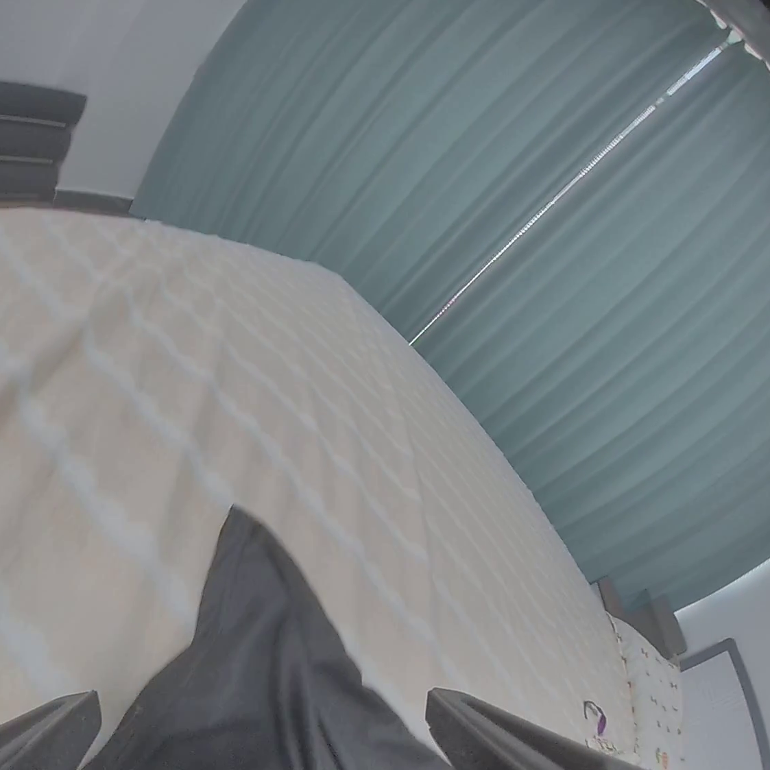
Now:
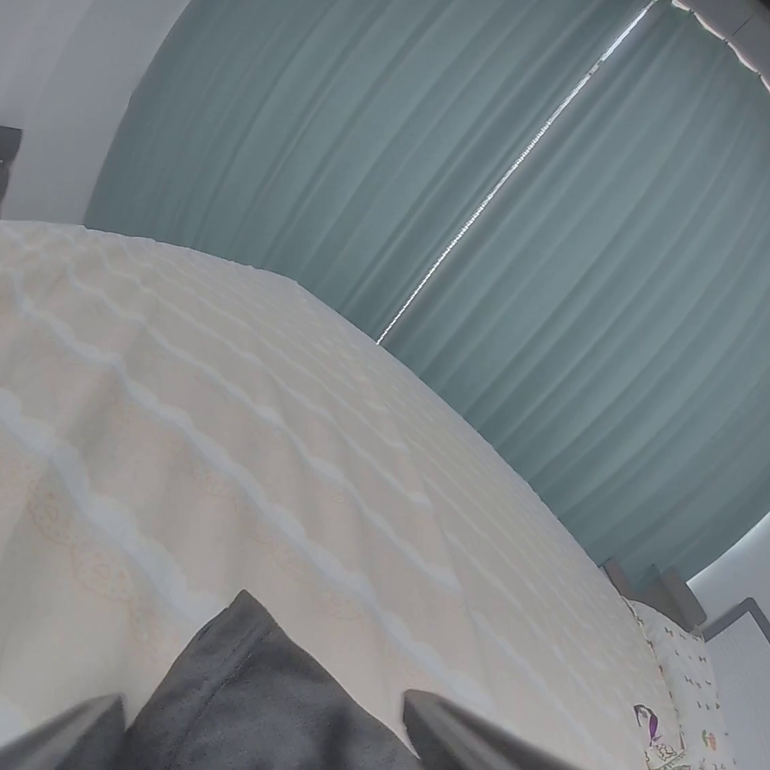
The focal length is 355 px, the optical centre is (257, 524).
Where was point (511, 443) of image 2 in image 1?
[524, 453]
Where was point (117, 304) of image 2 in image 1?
[201, 318]
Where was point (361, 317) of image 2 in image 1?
[398, 316]
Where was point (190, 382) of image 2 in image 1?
[256, 393]
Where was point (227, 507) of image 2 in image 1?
[279, 485]
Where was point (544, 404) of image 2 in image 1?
[560, 421]
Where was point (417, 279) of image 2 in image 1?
[456, 286]
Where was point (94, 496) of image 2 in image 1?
[208, 471]
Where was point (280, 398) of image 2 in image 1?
[317, 407]
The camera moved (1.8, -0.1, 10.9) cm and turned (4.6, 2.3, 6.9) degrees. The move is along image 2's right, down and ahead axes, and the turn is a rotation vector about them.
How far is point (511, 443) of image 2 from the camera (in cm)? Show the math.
Match in image 1: (524, 453)
Lens distortion: too large to triangulate
Estimated depth ≈ 113.7 cm
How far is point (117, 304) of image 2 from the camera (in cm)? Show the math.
Match in image 1: (201, 318)
Lens distortion: too large to triangulate
Estimated depth ≈ 26.0 cm
